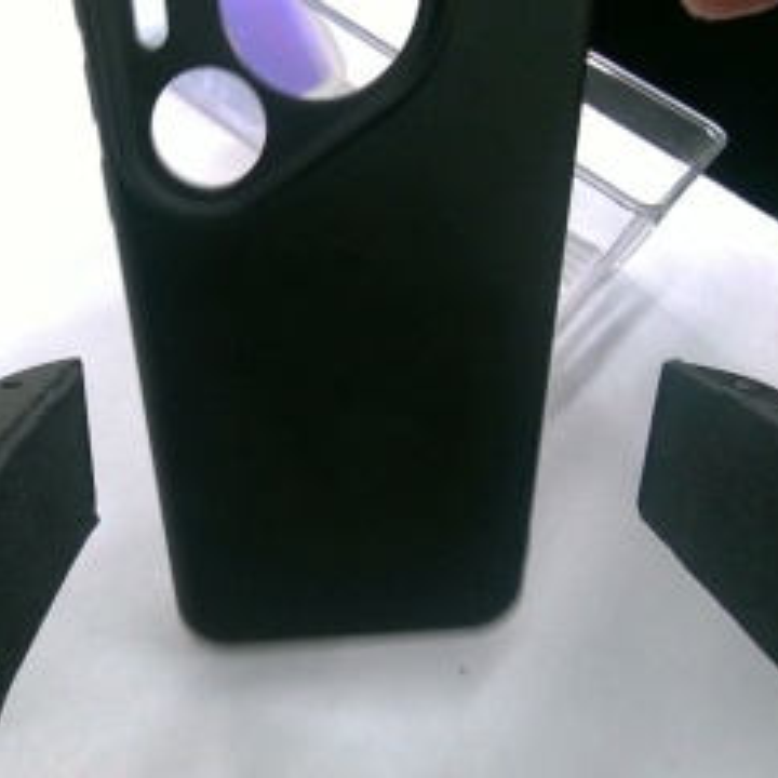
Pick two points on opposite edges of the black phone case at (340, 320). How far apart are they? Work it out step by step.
Physical span ≈ 8.2 cm
Opposite edges: (131, 320), (552, 320)
Span in the image = 552 − 131 = 421 px
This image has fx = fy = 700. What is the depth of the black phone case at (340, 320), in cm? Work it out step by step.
Distance from the camera = focal length × physical span / span in the image = 700 × 8.2 / 421 = 13.6 cm
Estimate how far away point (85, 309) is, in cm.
23.2
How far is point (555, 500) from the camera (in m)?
0.231
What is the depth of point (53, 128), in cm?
28.8
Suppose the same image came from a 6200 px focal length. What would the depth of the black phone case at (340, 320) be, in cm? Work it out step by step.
Distance from the camera = focal length × physical span / span in the image = 6200 × 8.2 / 421 = 120.8 cm
